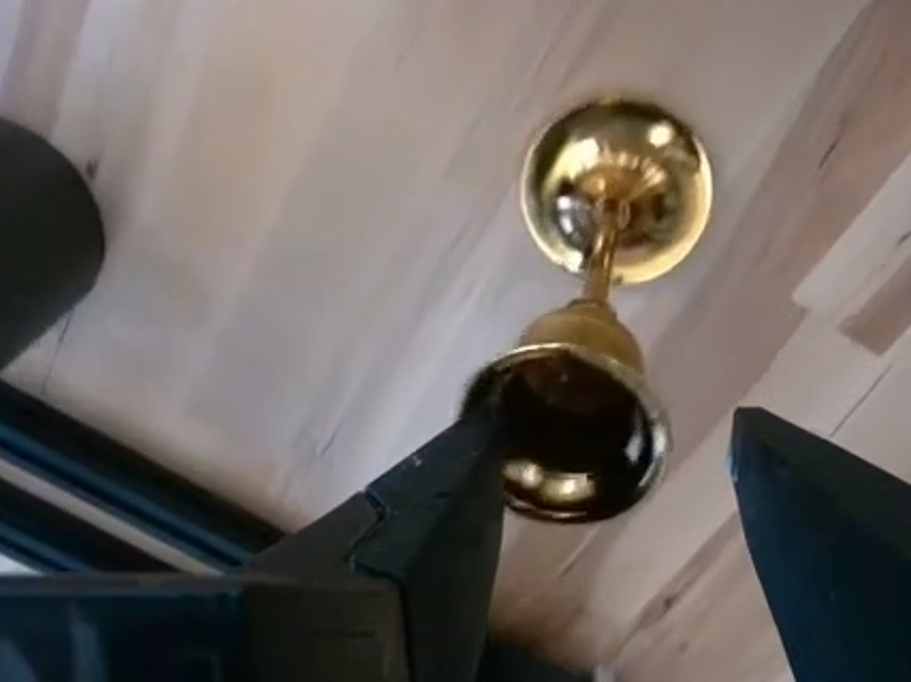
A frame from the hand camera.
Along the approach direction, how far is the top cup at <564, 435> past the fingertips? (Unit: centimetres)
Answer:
0.6 cm
